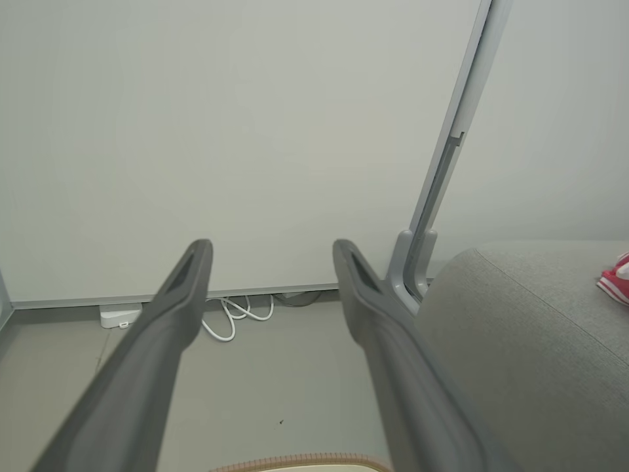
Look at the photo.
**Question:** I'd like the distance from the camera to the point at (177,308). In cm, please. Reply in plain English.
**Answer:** Close to 7.6 centimeters.

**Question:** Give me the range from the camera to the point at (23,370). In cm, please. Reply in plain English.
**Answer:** 56.4 centimeters, roughly.

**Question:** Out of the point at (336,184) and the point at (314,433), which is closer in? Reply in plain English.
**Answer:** the point at (314,433)

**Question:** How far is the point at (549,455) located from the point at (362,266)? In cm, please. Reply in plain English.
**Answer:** ~51.6 centimeters

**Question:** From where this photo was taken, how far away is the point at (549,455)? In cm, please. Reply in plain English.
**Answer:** 42.5 centimeters.

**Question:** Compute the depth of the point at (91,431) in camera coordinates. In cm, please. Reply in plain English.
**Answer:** I'd estimate 5.0 centimeters.

